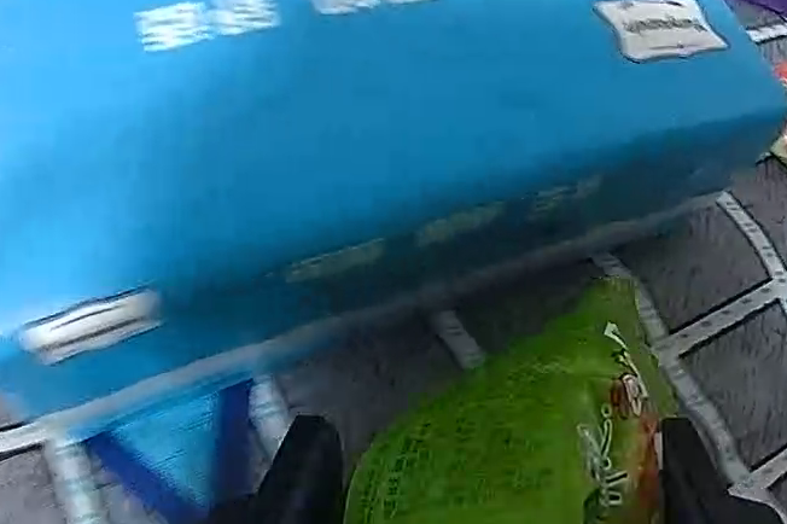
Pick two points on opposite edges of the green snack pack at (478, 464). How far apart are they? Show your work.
True size ≈ 4.3 cm
Edge pixels: (357, 466), (658, 462)
Apparent size = √((658 − 357)² + (466 − 462)²) = 301 px
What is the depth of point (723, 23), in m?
0.144
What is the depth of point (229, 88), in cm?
10.6
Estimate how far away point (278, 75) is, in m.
0.109
